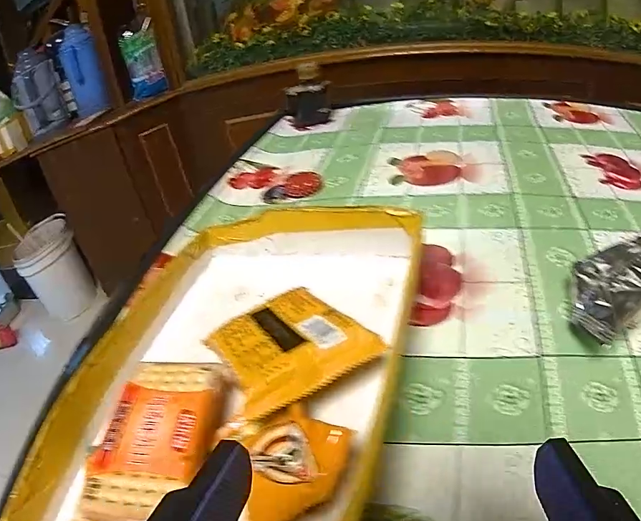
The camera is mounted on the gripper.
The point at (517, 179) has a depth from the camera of 39 centimetres.
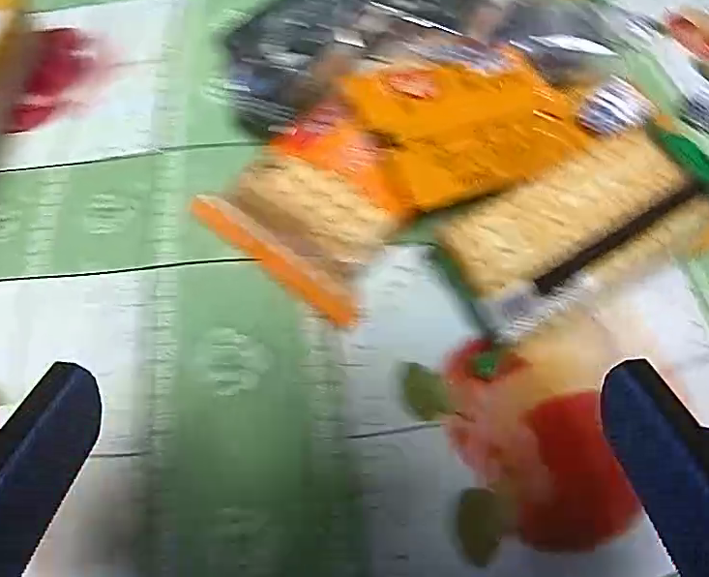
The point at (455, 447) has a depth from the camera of 17 centimetres.
